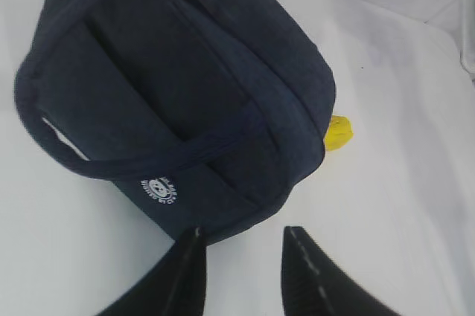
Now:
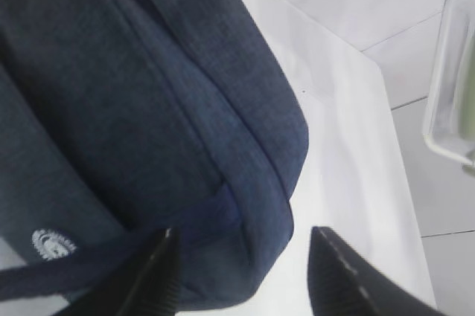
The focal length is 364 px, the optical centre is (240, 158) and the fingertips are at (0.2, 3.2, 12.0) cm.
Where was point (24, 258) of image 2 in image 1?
[139, 207]
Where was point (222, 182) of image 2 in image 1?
[249, 99]
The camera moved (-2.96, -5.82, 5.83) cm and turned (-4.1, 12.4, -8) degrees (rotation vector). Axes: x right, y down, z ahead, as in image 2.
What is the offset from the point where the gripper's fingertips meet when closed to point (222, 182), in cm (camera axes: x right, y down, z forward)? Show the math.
Same point in image 1: (249, 99)
Lens distortion: small
Corrected for the turn = (249, 99) rotated by (4.1, -12.4, 8) degrees = (179, 67)
Parallax in y = 67 - 182 = -115 px
Pixels from centre = 67 - 158 = -91 px
Depth = (focal length · move down - pixels from centre · move ahead) / parallax = (364 · (-5.82) - (-91) · 5.83) / (-115) = (-2118.48 - (-530.53)) / (-115) = -1587.95 / (-115) = 13.8 cm
Right of the camera = (x - centre x) · depth / focal length = (222 - 240) · 13.8 / 364 = -0.7 cm
Down from the camera = (y - centre y) · depth / focal length = (182 - 158) · 13.8 / 364 = 0.9 cm
From the fingertips = (right, down, depth) - fingertips = (-0.7, 0.9, 13.8) - (0.2, 3.2, 12.0) = (-0.9, -2.3, 1.8) cm
Between the fingers? no
